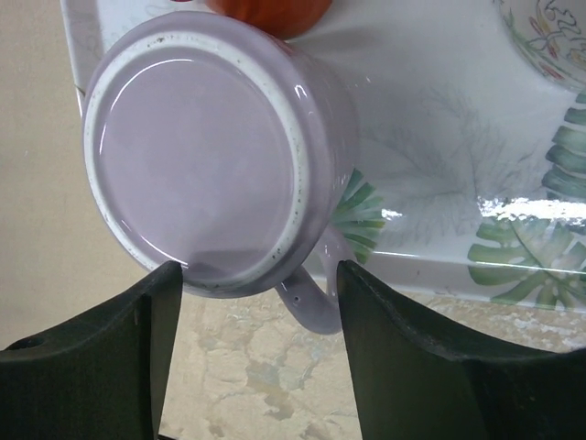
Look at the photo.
[request] With the camera turning leftward, would whatever is at the centre of the current view leave the shot later or earlier than the white floral mug at (578, 37)?
[reply] later
[request] In the camera image, which one lacks the other on its right side: the white floral mug at (578, 37) or the lilac mug at (222, 127)?
[reply] the white floral mug
[request] If you covered the half of the photo that doesn't show the part of the leaf-print tray at (489, 213), which half would stay visible, left or right?
[reply] right
[request] If the gripper traveled in a straight line from the camera to each object, which trip would be longer, the orange mug at (284, 17) or the white floral mug at (578, 37)?
[reply] the orange mug
